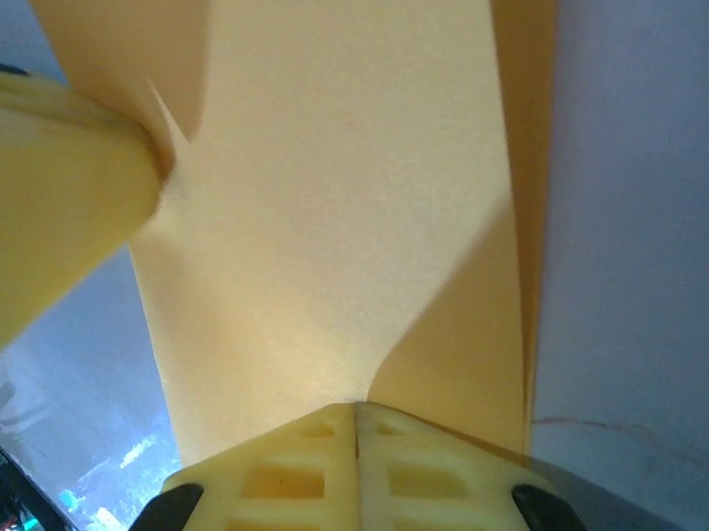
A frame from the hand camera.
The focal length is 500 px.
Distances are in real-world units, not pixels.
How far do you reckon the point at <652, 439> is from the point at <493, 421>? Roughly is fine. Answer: 2 cm
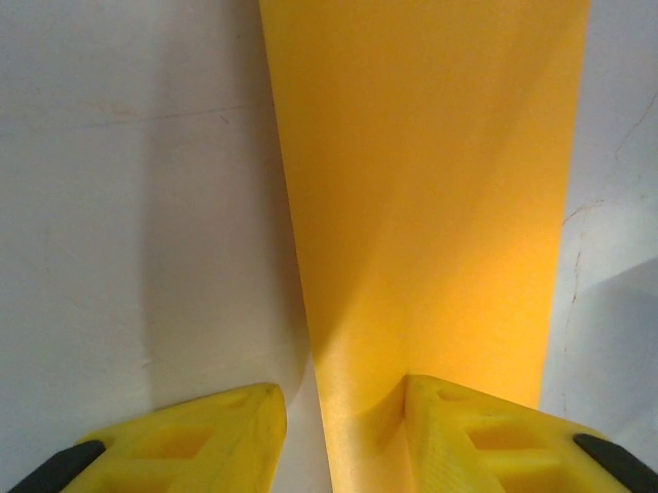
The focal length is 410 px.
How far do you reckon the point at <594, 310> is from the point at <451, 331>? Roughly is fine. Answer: 8 cm
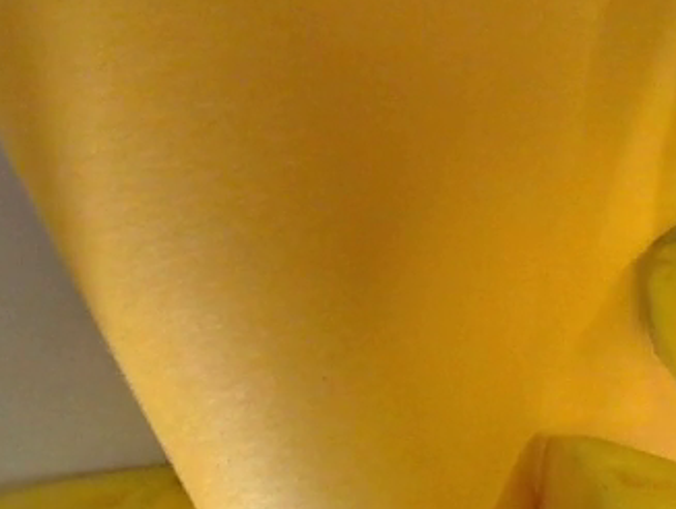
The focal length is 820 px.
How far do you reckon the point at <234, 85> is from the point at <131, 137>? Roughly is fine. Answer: 1 cm
